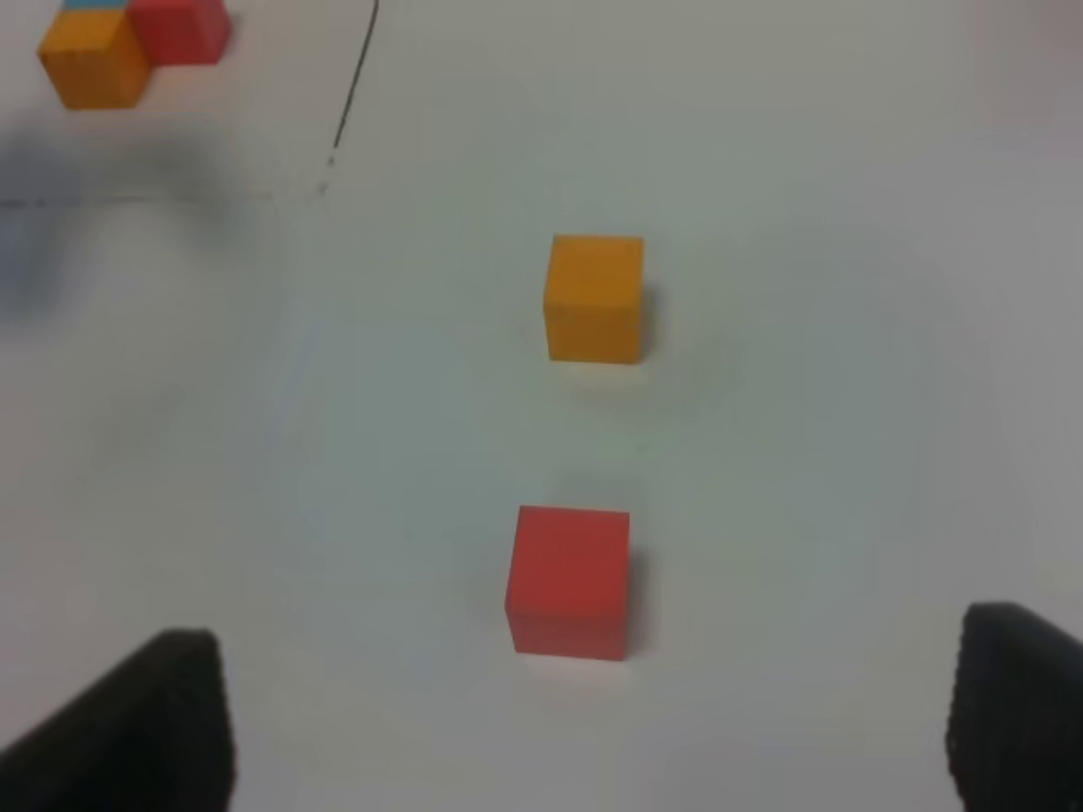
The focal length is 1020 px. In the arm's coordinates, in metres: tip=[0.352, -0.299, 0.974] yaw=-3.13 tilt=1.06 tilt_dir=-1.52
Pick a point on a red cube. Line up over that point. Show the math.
Red cube: pixel (566, 604)
Where the gripper would land: below the picture
Error right in the picture ~ -0.008 m
Error up in the picture ~ 0.114 m
Picture right, in the arm's axes = (cos(yaw), sin(yaw)) = (cos(-3.13), sin(-3.13)) = (-1.000, -0.012)
Picture up, in the arm's axes = (-sin(yaw), cos(yaw)) = (0.012, -1.000)
Move = error right * picture right + error up * picture up = -0.008 * (-1.000, -0.012) + 0.114 * (0.012, -1.000) = (0.009, -0.114) m
Goal = tip + move = (0.352, -0.299) + (0.009, -0.114) = (0.361, -0.413) m
Distance to move = sqrt(0.009**2 + (-0.114)**2) = 0.114 m
Lined up already (within 0.02 m)? 0.114 >= 0.02, so no
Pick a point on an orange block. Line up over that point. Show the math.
Orange block: pixel (596, 271)
Where the gripper would land: below the picture
Error right in the picture ~ 0.009 m
Error up in the picture ~ 0.270 m
Picture right, in the arm's axes = (cos(yaw), sin(yaw)) = (cos(-3.13), sin(-3.13)) = (-1.000, -0.012)
Picture up, in the arm's axes = (-sin(yaw), cos(yaw)) = (0.012, -1.000)
Move = error right * picture right + error up * picture up = 0.009 * (-1.000, -0.012) + 0.270 * (0.012, -1.000) = (-0.006, -0.270) m
Goal = tip + move = (0.352, -0.299) + (-0.006, -0.270) = (0.346, -0.569) m
Distance to move = sqrt((-0.006)**2 + (-0.270)**2) = 0.270 m
Lined up already (within 0.02 m)? 0.270 >= 0.02, so no
